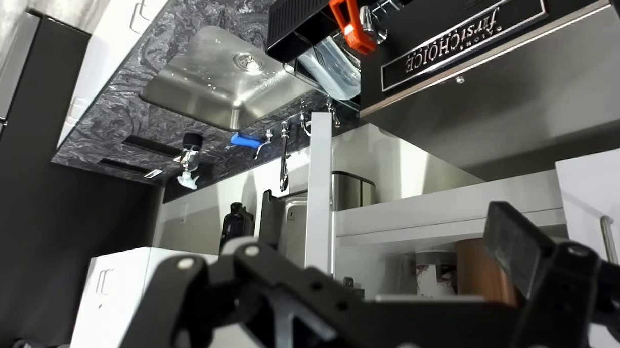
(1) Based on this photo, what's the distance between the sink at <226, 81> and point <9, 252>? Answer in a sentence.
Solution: The distance of the sink at <226, 81> from point <9, 252> is about 1.711 m.
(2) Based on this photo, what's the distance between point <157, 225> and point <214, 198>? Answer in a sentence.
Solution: The distance of point <157, 225> from point <214, 198> is about 0.937 m.
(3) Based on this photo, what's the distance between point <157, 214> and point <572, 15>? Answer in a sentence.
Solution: The distance of point <157, 214> from point <572, 15> is about 2.795 m.
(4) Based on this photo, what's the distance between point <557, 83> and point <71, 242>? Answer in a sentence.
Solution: The distance of point <557, 83> from point <71, 242> is about 2.680 m.
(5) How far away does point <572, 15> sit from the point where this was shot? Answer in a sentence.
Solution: Point <572, 15> has a depth from the camera of 0.259 m.
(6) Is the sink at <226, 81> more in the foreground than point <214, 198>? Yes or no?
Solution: yes
